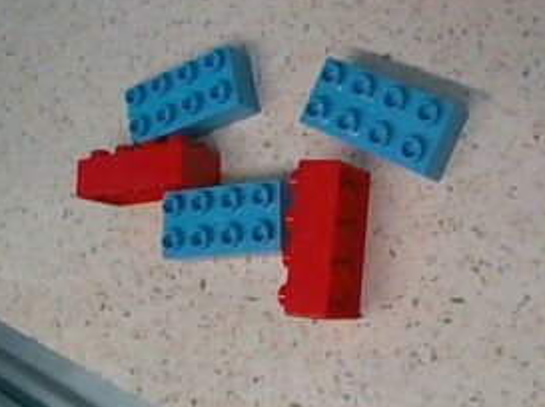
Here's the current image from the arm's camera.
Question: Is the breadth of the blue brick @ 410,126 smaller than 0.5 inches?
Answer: nope

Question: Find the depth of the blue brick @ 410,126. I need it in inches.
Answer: approx. 12.5 inches

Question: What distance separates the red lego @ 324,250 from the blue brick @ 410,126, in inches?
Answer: approx. 2.4 inches

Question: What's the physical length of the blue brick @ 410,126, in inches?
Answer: approx. 2.6 inches

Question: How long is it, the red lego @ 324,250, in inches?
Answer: approx. 2.5 inches

